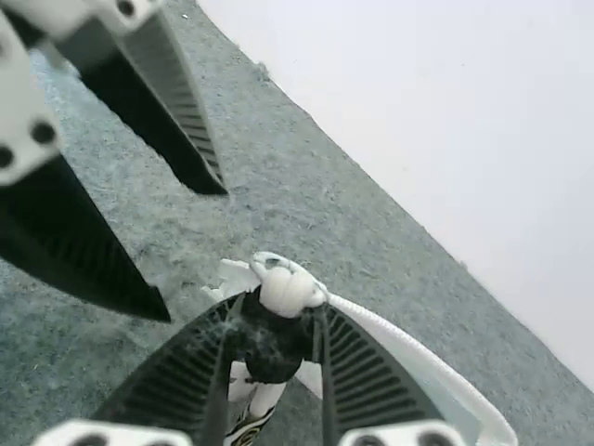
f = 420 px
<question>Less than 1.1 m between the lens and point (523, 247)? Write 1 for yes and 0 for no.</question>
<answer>1</answer>
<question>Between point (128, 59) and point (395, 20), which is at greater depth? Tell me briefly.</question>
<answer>My answer is point (395, 20).</answer>
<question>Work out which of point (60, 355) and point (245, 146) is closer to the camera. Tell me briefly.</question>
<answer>Point (60, 355) is in front.</answer>
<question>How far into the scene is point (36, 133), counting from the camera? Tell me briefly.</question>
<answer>Estimated at 0.085 m.</answer>
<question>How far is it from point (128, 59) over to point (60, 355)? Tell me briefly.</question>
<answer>It's about 0.218 m.</answer>
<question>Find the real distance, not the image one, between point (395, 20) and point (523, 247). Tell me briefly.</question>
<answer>Roughly 0.318 m in a straight line.</answer>
